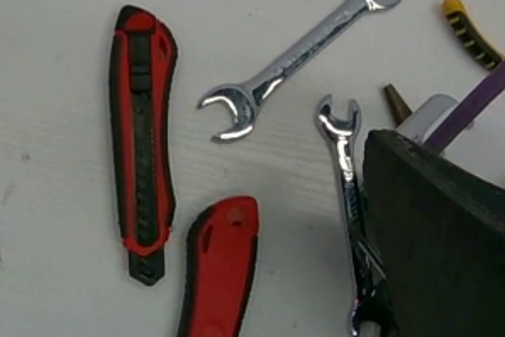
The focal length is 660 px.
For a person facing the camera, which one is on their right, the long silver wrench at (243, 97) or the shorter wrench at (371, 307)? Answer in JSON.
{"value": "the long silver wrench"}

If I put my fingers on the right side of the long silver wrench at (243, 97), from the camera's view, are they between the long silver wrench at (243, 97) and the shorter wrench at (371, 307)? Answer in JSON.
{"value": "yes"}

